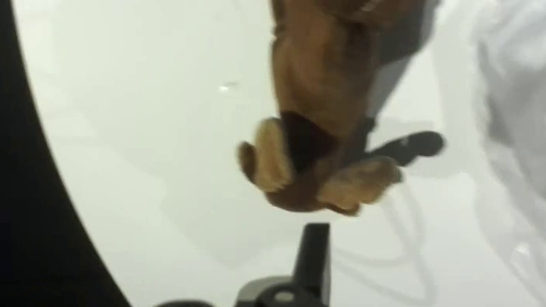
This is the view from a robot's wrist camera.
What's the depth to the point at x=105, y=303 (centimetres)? 196.5 centimetres
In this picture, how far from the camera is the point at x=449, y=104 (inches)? 13.3 inches
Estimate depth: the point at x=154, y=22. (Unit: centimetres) 41.3 centimetres
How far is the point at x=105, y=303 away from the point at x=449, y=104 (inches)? 71.9 inches
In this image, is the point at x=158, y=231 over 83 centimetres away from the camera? No
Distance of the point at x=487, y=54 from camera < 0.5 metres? Yes
